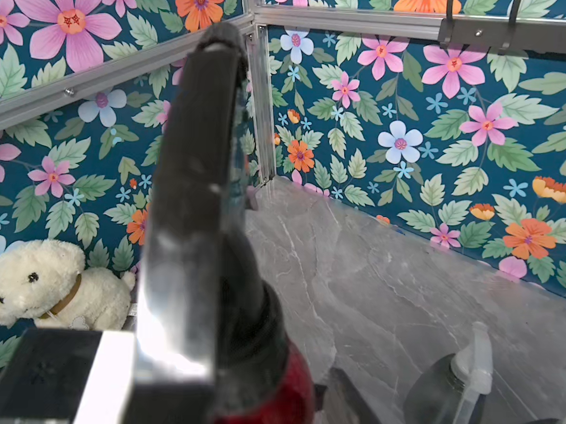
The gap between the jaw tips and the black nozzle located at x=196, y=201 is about 7.0cm.
